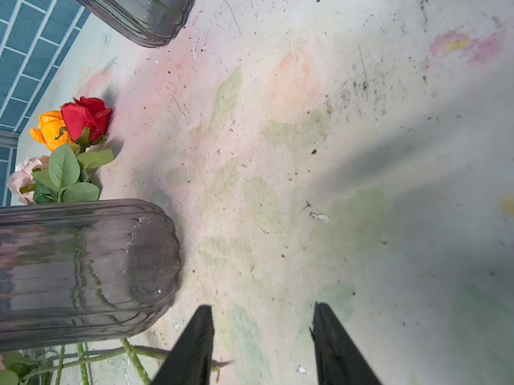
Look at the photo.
Question: If a fog effect that thickens with distance were added to this image, which of the vase @ column 25, row 277 or the red rose @ column 85, row 113 would stay more clearly visible?
Answer: the vase

Question: Would you be wrong to say the vase @ column 25, row 277 is in neither the centre nor the left of the picture?
Answer: yes

Question: Cutting the print down the middle and keeping only the right piece, would you still have most of the vase @ column 25, row 277?
Answer: no

